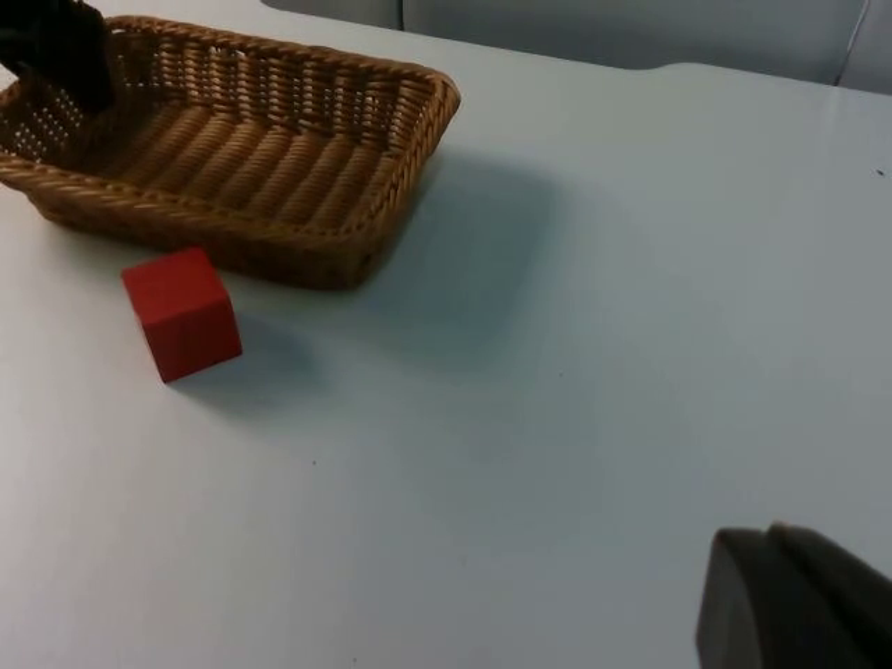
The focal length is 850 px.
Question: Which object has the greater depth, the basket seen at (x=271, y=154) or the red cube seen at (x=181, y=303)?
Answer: The basket is farther.

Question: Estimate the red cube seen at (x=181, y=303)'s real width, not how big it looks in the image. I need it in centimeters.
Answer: 4.8 cm wide.

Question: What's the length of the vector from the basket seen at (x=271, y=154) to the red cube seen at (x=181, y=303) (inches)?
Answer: About 8.4 in, straight-line.

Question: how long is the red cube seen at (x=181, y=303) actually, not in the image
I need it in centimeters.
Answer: It's 6.8 cm long.

